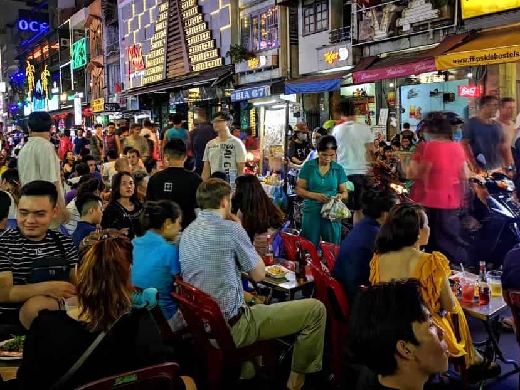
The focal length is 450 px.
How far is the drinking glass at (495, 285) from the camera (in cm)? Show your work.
Edges: (494, 270), (494, 297)
Actual size ≈ 24.8 cm
Size in pixels = 297 − 270 = 27 px
Distance = focal length × actual size ÷ size in pixels = 450 × 24.8 ÷ 27 = 413.3 cm
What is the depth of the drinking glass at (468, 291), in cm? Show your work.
Edges: (467, 276), (469, 303)
Actual size ≈ 23.7 cm
Size in pixels = √((469 − 467)² + (303 − 276)²) = 27 px
Distance = focal length × actual size ÷ size in pixels = 450 × 23.7 ÷ 27 = 395.0 cm
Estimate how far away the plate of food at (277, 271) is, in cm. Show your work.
Edges: (265, 268), (286, 275)
Actual size ≈ 23.7 cm
Size in pixels = √((286 − 265)² + (275 − 268)²) = 22 px
Distance = focal length × actual size ÷ size in pixels = 450 × 23.7 ÷ 22 = 484.8 cm
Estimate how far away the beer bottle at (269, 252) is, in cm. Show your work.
Edges: (270, 234), (268, 265)
Actual size ≈ 36.1 cm
Size in pixels = √((270 − 268)² + (265 − 234)²) = 31 px
Distance = focal length × actual size ÷ size in pixels = 450 × 36.1 ÷ 31 = 524.0 cm
